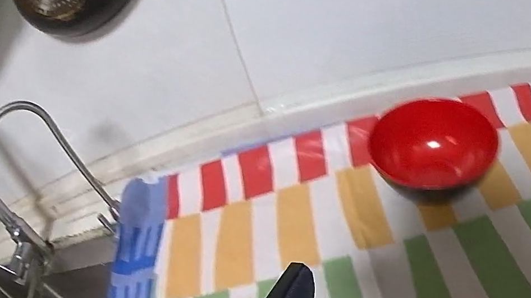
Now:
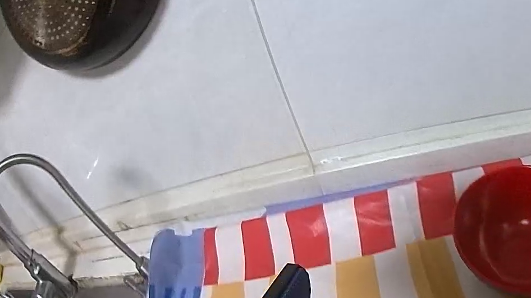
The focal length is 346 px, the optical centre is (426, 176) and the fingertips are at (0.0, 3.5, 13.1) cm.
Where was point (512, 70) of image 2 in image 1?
[426, 27]
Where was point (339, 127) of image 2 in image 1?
[284, 79]
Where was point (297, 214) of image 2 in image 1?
[247, 154]
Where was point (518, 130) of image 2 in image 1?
[435, 78]
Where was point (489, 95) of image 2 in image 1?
[406, 48]
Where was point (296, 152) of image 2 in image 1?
[247, 102]
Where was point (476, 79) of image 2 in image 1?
[395, 35]
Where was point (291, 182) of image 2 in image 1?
[242, 127]
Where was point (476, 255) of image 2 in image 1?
[390, 171]
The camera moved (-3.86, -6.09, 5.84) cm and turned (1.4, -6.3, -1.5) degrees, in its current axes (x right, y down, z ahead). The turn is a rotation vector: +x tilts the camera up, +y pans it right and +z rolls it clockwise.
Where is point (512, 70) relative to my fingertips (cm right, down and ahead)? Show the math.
Same point in image 1: (426, 27)
Lens distortion: too large to triangulate
Depth ≈ 31.8 cm
Right of the camera ≈ 8.4 cm
Down from the camera ≈ -10.3 cm
Offset = (right, down, depth) - fingertips = (8.4, -10.3, 31.8) - (0.0, 3.5, 13.1) = (8.4, -13.8, 18.7) cm
If I closed now, would that point be between the fingertips? no
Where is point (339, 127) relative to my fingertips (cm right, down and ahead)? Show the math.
Same point in image 1: (284, 79)
Lens distortion: too large to triangulate
Depth ≈ 32.8 cm
Right of the camera ≈ -8.5 cm
Down from the camera ≈ -4.8 cm
Offset = (right, down, depth) - fingertips = (-8.5, -4.8, 32.8) - (0.0, 3.5, 13.1) = (-8.5, -8.3, 19.7) cm
If I closed now, would that point be between the fingertips? no
